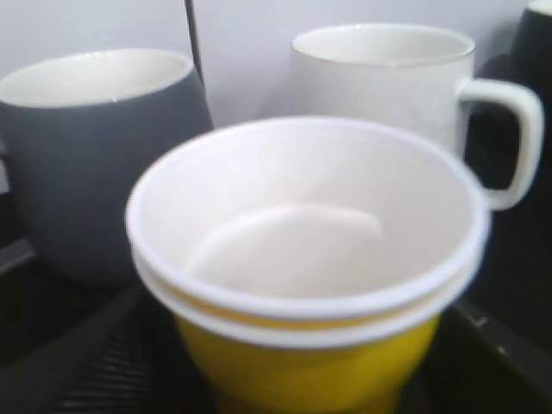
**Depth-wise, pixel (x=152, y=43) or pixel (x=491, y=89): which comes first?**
pixel (x=491, y=89)

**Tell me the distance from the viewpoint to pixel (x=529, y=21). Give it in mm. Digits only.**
259

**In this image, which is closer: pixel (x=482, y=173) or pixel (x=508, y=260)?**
pixel (x=508, y=260)

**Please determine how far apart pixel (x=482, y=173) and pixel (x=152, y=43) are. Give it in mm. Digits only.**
220

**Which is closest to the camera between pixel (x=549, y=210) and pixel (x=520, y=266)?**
pixel (x=520, y=266)

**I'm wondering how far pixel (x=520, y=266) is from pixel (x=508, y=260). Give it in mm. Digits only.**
5

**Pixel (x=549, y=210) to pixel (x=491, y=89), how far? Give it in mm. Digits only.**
75

